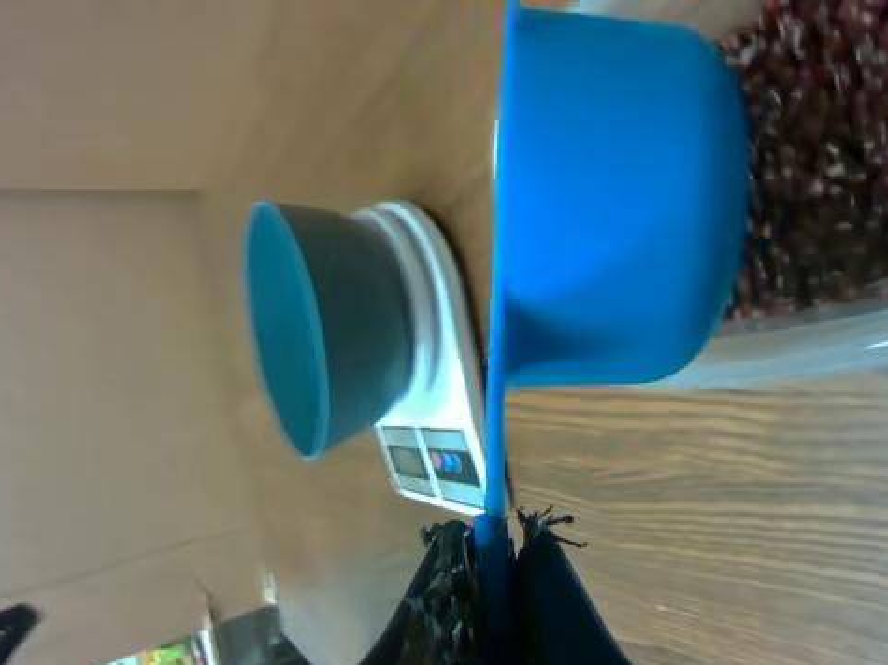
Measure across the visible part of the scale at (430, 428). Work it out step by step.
True span: about 21.7 cm
Edges: (409, 203), (438, 505)
Apparent span = sqrt((438 - 409)^2 + (505 - 203)^2) = 303 px
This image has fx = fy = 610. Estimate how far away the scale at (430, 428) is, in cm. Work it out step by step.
Depth = focal length * true span / apparent span = 610 * 21.7 / 303 = 43.7 cm
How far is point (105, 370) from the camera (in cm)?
101.5
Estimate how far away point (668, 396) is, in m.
0.273
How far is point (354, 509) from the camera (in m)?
0.646
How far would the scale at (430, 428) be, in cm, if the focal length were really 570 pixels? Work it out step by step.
Depth = focal length * true span / apparent span = 570 * 21.7 / 303 = 40.8 cm
